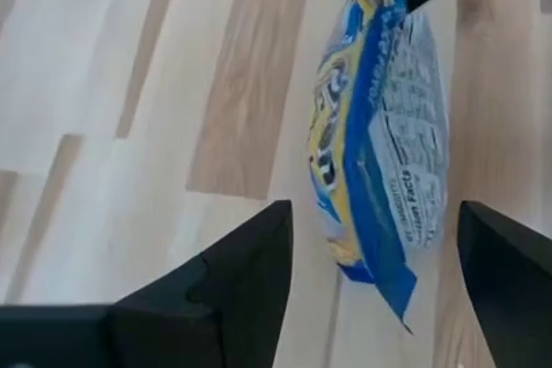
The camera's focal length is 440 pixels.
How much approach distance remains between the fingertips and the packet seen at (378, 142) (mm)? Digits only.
26
